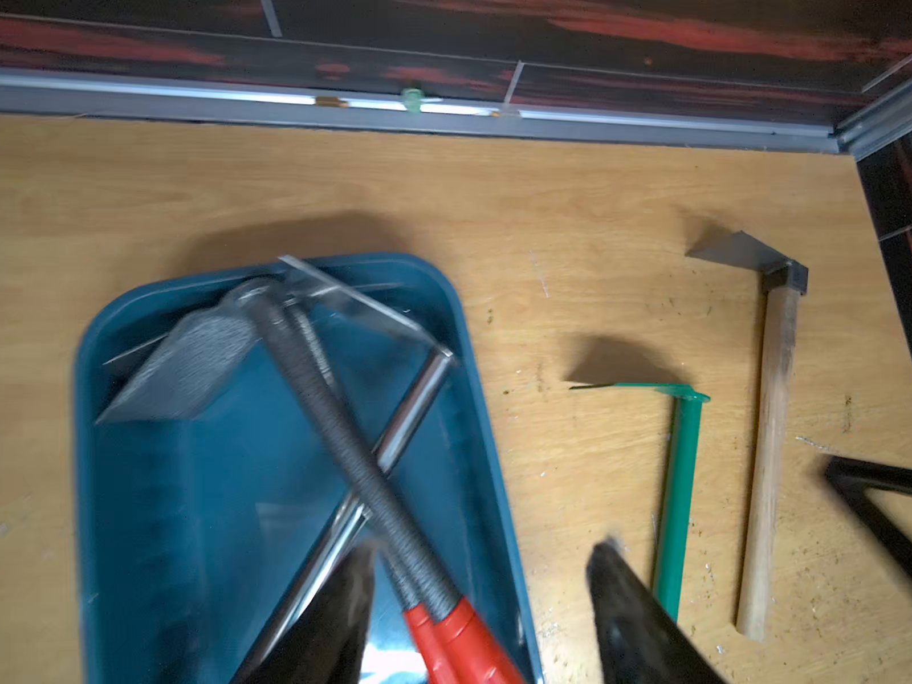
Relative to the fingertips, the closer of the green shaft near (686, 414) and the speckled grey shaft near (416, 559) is the speckled grey shaft.
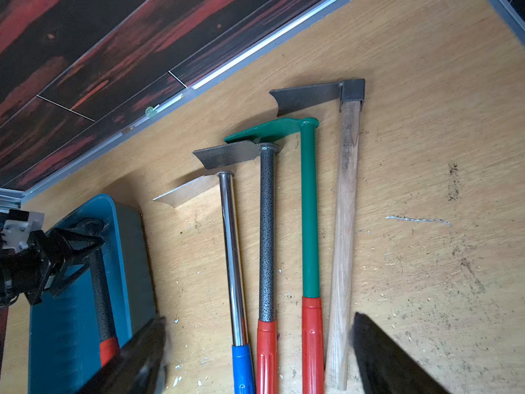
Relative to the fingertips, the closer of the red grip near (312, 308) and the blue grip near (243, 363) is the red grip.
